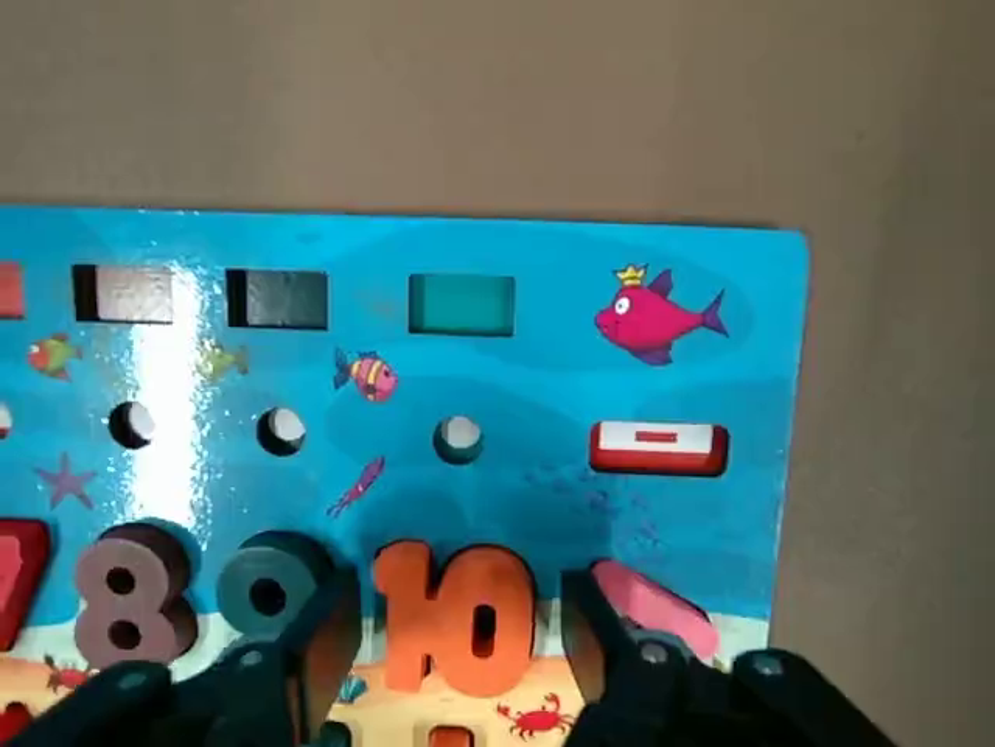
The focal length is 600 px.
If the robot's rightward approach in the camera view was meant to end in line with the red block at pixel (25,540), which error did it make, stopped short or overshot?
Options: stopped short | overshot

overshot

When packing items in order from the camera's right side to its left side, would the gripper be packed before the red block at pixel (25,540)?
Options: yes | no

yes

